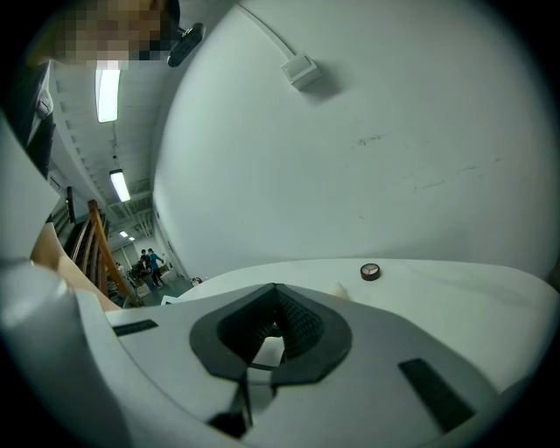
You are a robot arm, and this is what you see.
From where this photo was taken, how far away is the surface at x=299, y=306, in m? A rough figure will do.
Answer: 0.07 m from the camera.
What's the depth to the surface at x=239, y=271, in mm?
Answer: The camera is 613 mm from the surface at x=239, y=271.
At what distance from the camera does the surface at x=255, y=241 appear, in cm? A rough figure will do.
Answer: It's 63 cm away.
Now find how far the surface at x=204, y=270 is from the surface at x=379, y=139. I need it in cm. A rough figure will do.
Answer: It comes to 174 cm.
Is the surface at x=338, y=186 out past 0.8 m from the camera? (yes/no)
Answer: no
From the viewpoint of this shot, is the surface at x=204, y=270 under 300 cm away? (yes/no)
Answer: yes
